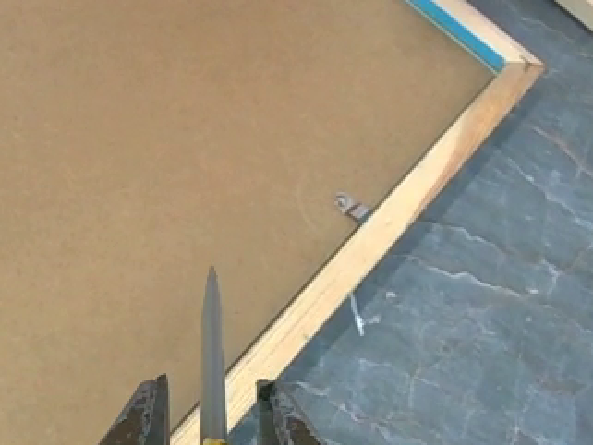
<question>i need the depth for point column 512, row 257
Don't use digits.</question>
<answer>thirty-seven centimetres</answer>
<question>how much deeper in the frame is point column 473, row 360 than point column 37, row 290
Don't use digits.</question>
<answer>five centimetres</answer>
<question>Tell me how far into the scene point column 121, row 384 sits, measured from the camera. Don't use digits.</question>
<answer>twenty-eight centimetres</answer>
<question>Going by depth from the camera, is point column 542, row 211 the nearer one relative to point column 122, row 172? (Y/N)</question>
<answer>N</answer>
